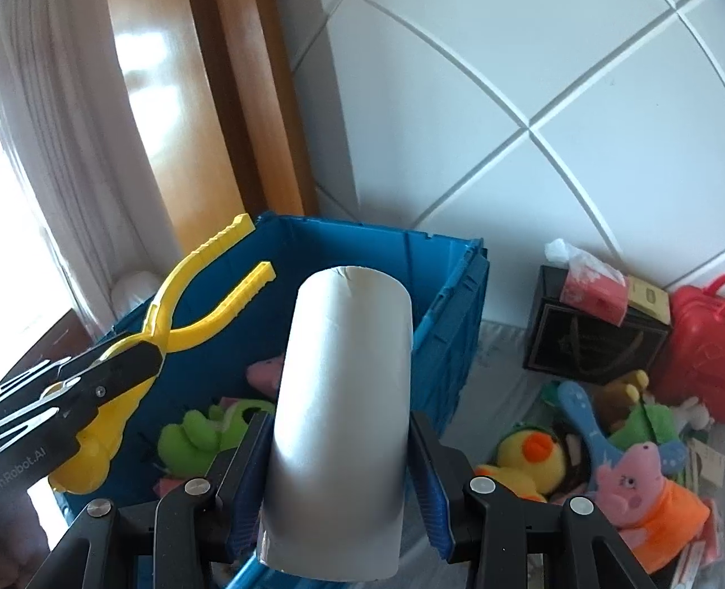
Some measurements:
Which one's further back, the surface at (520, 509) or the surface at (158, 431)? Tell me briefly. My answer is the surface at (158, 431).
What's the camera depth reading for the surface at (278, 489) in meters? Tell me briefly. I'd estimate 0.084 metres.
The surface at (329, 366) nearer to the lens than the surface at (219, 487)? Reply YES or NO. NO
Need depth of the surface at (337, 60) from the camera. Measure in meters. Tell me briefly. Its depth is about 0.563 metres.
